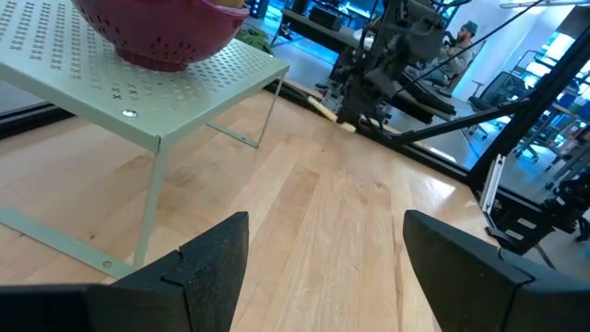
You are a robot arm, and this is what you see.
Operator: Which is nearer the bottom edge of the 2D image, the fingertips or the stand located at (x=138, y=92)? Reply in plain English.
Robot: The fingertips are closer to the bottom edge than the stand located at (x=138, y=92).
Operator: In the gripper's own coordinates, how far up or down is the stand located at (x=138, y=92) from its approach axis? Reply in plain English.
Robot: You need 3.3 cm up.
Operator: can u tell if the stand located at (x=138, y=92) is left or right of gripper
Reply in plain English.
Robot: It's left for the stand located at (x=138, y=92).
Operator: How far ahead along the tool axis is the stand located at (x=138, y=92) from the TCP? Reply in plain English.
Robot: Looks like 12.8 cm.
